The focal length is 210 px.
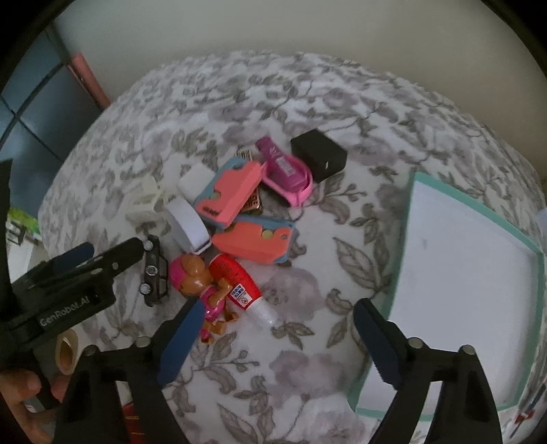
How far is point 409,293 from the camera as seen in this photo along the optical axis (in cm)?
16.7

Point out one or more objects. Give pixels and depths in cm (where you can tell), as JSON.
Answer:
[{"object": "doll", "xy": [202, 287], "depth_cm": 16.8}, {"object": "car", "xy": [154, 270], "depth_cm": 17.7}, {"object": "teal tray", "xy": [472, 273]}]

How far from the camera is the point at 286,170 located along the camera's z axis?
197mm

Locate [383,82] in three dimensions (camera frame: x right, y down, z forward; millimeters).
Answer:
(204, -306, 281)

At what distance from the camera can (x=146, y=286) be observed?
0.17 m

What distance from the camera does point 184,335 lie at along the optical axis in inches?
3.25

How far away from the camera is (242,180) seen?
0.18 meters

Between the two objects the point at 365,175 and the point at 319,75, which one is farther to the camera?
the point at 319,75

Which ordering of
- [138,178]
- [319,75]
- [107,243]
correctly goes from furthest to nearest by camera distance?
1. [319,75]
2. [138,178]
3. [107,243]

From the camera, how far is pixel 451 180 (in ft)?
0.66

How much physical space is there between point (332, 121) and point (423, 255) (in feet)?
0.67

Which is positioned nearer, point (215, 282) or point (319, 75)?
point (215, 282)

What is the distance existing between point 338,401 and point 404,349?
130mm

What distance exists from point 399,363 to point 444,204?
0.22 meters

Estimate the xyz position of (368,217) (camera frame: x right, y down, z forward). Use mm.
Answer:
(92, -24, 200)

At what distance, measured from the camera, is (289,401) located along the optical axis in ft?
0.49

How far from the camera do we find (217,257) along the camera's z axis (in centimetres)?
18.2

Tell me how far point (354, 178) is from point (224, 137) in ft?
0.59
